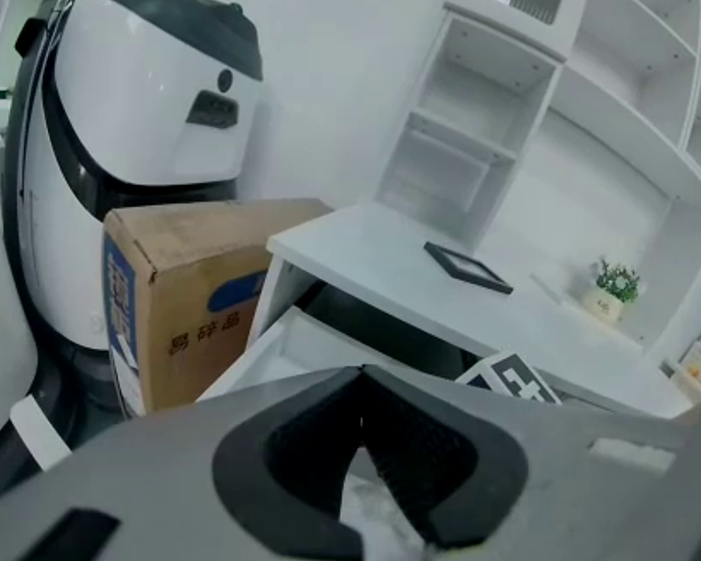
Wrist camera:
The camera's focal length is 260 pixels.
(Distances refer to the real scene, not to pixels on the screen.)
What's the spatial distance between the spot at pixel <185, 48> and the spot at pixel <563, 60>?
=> 0.784 m
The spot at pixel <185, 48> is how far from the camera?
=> 0.317 m
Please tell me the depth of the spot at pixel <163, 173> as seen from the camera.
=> 0.444 m
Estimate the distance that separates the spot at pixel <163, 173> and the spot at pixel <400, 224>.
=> 0.534 m
